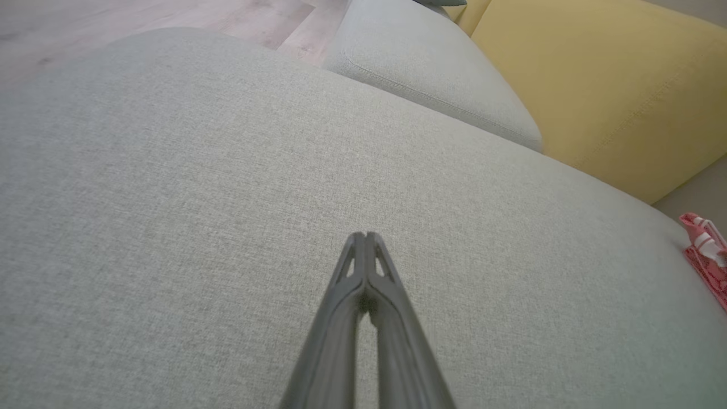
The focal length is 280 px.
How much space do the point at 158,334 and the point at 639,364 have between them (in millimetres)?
356

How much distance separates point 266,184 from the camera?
0.206 metres

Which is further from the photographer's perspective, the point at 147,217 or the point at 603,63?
the point at 603,63

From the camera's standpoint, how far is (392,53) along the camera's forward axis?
0.608m

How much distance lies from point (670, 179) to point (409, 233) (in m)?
0.820

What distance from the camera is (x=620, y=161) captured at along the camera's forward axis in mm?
607

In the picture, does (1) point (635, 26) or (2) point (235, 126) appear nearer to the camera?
(2) point (235, 126)

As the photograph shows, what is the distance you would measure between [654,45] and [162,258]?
889 mm

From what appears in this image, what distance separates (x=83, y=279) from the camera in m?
0.135

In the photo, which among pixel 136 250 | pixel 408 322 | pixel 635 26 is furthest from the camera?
pixel 635 26

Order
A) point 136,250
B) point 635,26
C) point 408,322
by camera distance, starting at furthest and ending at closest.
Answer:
point 635,26
point 136,250
point 408,322

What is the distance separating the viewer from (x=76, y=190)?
16.0 centimetres

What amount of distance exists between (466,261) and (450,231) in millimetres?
29

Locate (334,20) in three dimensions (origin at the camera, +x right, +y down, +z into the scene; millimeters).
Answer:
(-206, -1387, 1922)

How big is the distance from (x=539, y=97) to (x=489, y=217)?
742 mm

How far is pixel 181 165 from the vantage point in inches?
7.62

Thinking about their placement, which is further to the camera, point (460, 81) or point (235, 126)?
point (460, 81)

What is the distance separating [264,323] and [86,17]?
1445mm

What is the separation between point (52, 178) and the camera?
6.28 inches

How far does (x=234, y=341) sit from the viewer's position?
0.468 feet

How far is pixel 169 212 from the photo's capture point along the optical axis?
0.170m

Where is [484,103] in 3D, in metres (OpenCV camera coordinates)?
(0.277, -0.262, 0.632)

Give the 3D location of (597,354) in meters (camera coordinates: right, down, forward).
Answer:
(0.188, 0.111, 0.214)
